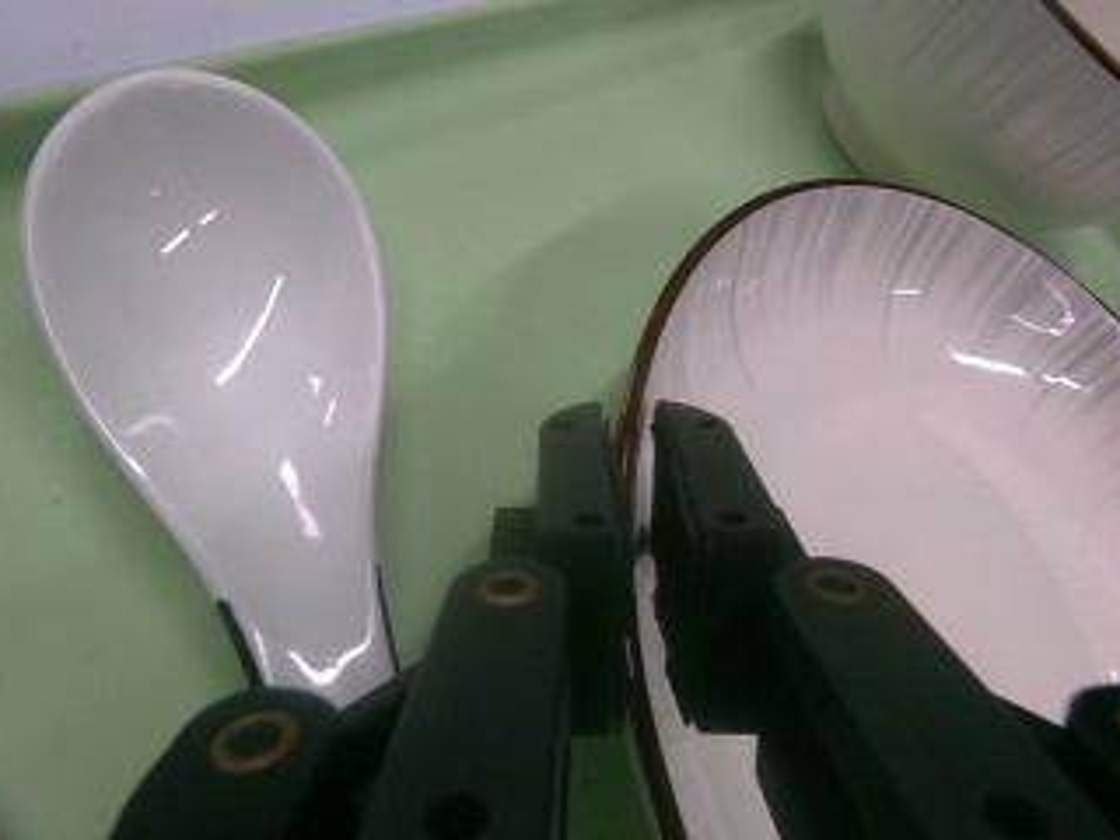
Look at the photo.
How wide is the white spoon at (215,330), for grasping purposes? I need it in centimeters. About 3.9 cm
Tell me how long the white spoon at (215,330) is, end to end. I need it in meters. About 0.078 m
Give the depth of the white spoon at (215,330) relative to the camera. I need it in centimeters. About 10.0 cm
